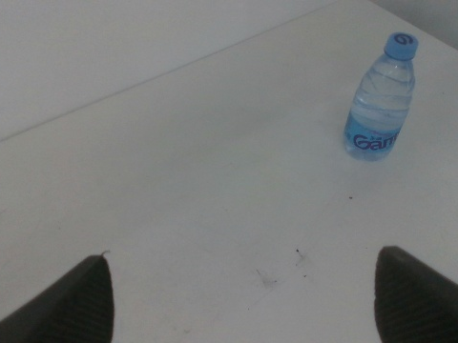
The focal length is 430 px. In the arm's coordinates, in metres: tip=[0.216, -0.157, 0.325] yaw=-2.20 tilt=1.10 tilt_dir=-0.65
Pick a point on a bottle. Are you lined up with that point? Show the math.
Bottle: at (384, 94)
Spot straight below the gripper: below the picture
Gap right in the picture ≈ 0.173 m
Gap up in the picture ≈ 0.315 m
Picture right, in the arm's axes = (cos(yaw), sin(yaw)) = (cos(-2.20), sin(-2.20)) = (-0.589, -0.808)
Picture up, in the arm's axes = (-sin(yaw), cos(yaw)) = (0.808, -0.589)
Move = gap right × picture right + gap up × picture up = 0.173 × (-0.589, -0.808) + 0.315 × (0.808, -0.589) = (0.153, -0.325) m
Goal = tip + move = (0.216, -0.157) + (0.153, -0.325) = (0.369, -0.482) m
Distance to move = √(0.153² + (-0.325)²) = 0.359 m
Lined up (within 0.02 m)? 0.359 ≥ 0.02, so no
